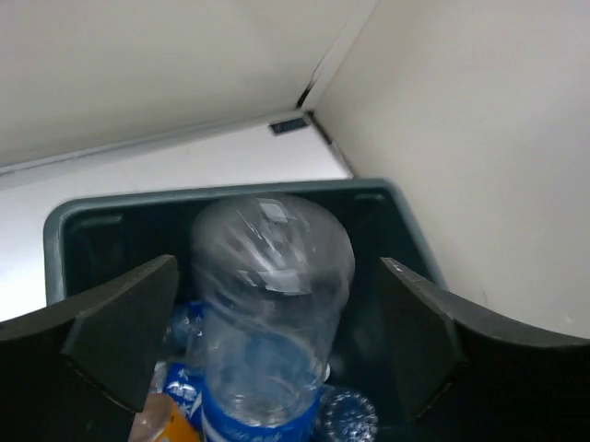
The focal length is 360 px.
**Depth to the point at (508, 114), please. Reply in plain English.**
24.2 inches, roughly.

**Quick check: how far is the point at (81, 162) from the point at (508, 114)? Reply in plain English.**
Roughly 29.2 inches in a straight line.

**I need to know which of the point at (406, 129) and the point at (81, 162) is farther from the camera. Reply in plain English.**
My answer is the point at (406, 129).

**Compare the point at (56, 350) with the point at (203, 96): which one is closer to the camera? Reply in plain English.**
That would be the point at (56, 350).

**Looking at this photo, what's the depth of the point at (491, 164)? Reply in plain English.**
It's about 26.2 inches away.

